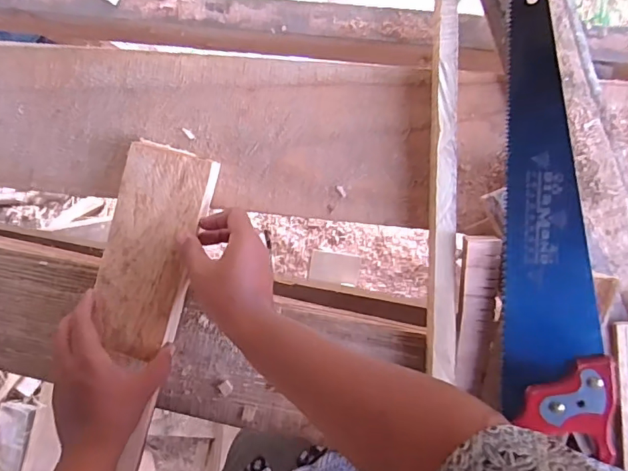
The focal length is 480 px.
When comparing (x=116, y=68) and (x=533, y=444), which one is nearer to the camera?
(x=533, y=444)

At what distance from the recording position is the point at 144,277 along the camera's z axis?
507 mm

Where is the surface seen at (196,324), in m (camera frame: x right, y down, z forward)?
(-0.137, 0.103, 0.552)

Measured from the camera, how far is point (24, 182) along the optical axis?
1.806ft

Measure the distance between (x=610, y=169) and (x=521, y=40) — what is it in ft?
0.549

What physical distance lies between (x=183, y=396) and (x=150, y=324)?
107mm

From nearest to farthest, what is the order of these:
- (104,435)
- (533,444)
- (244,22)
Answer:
(533,444) < (104,435) < (244,22)

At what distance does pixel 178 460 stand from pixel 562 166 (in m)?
1.254

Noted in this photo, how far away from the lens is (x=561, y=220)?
0.434 metres

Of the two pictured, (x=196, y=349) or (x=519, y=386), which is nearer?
(x=519, y=386)

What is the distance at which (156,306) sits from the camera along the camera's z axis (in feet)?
1.671

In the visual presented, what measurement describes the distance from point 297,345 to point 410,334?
20.4cm

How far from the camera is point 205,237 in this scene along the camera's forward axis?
0.519 metres

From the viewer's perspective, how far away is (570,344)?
17.22 inches

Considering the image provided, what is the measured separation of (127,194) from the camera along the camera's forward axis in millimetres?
501

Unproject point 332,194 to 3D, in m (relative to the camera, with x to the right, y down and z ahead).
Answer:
(0.019, -0.045, 0.520)

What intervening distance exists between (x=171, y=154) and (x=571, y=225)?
0.391 metres

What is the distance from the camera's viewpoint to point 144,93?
0.521m

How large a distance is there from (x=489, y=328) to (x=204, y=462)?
106.2 cm

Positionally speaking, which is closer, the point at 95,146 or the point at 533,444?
the point at 533,444

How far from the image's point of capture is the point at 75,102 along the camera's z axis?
0.529 meters

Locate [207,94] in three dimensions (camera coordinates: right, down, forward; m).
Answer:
(-0.119, -0.156, 0.516)

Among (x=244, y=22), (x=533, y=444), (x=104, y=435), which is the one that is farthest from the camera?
(x=244, y=22)
